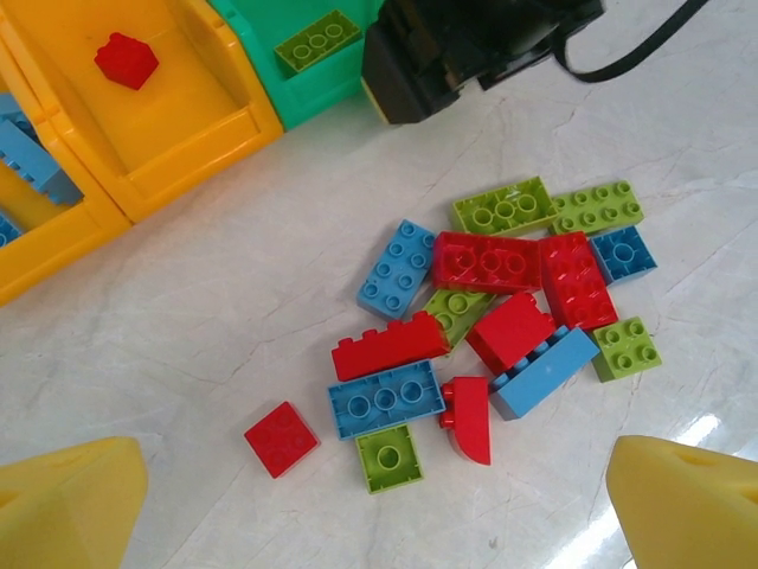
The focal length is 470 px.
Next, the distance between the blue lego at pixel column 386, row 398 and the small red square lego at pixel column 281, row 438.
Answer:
65 mm
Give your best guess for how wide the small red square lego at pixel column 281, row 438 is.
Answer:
32 mm
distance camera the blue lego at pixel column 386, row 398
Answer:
275 mm
